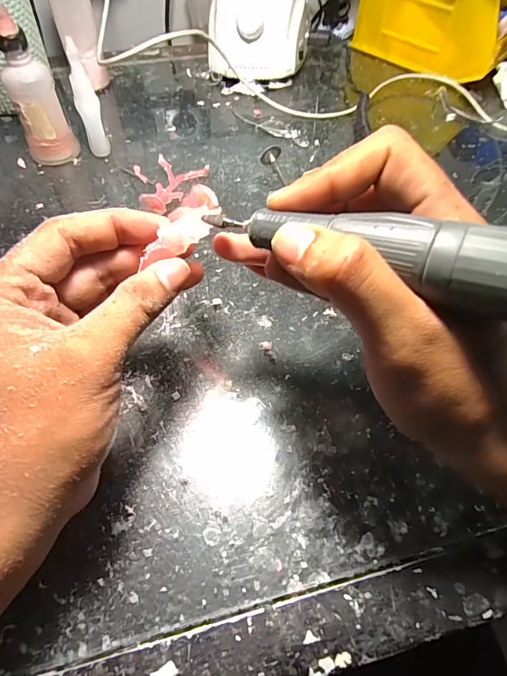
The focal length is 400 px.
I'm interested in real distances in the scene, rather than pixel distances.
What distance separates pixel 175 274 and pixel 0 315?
0.072 metres

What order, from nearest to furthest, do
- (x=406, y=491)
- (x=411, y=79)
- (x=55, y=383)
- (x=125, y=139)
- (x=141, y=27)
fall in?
(x=55, y=383)
(x=406, y=491)
(x=125, y=139)
(x=411, y=79)
(x=141, y=27)

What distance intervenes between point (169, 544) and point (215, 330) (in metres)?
0.133

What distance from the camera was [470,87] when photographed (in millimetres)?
462

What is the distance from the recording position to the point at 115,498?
0.213 m

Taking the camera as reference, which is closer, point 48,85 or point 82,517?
point 82,517

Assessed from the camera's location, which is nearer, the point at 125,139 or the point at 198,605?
the point at 198,605

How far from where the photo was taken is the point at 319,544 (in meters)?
0.204

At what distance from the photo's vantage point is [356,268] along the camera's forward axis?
0.407 feet

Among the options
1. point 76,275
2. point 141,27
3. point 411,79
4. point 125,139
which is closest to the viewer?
point 76,275

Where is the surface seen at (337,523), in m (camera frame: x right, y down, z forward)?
(0.044, 0.098, 0.209)

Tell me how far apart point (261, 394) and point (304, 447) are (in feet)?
0.137

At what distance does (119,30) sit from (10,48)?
0.267 m

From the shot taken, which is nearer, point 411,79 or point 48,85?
point 48,85

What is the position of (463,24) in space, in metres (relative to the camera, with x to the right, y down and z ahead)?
(0.218, -0.325, 0.424)

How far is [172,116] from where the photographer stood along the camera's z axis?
1.377 feet

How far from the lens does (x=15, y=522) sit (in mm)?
139

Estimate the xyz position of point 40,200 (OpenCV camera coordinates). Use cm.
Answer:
(-18.0, -11.7, 34.3)

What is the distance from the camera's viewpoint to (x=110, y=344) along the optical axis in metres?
0.157

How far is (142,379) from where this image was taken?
0.826 feet

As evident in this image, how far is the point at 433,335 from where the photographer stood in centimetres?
13.1

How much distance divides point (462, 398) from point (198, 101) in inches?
16.69

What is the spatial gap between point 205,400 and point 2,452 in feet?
0.402
